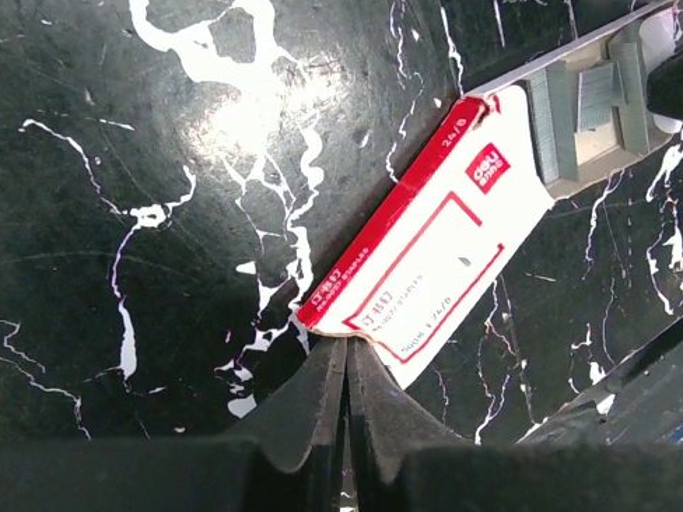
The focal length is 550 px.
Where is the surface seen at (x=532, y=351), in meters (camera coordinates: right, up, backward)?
(0.068, -0.034, -0.191)

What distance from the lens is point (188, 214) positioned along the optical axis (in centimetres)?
12.0

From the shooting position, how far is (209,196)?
12.0 centimetres

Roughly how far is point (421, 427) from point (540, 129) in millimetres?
95

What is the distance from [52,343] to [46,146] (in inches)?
1.65

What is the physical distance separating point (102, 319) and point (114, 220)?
2.3 centimetres

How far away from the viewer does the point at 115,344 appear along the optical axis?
0.12 m

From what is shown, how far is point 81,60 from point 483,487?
0.10 m

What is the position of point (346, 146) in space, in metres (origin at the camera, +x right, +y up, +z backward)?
(0.001, 0.026, -0.130)

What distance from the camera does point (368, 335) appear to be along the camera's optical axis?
0.453ft

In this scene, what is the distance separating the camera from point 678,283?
0.22m

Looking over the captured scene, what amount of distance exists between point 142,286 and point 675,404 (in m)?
0.26

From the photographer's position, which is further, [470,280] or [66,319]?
[470,280]

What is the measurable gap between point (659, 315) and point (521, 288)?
0.279ft

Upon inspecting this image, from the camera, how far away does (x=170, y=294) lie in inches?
4.90

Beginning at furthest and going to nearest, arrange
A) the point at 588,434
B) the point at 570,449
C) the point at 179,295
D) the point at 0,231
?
1. the point at 588,434
2. the point at 179,295
3. the point at 0,231
4. the point at 570,449

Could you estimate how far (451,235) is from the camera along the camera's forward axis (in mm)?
139

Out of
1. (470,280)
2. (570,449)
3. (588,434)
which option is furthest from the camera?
(588,434)

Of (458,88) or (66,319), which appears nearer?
(66,319)

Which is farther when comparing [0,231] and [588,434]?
[588,434]

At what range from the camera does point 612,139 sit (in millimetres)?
165

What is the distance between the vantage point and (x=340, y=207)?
13.6 centimetres

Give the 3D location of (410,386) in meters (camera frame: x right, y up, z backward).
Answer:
(0.022, -0.041, -0.170)
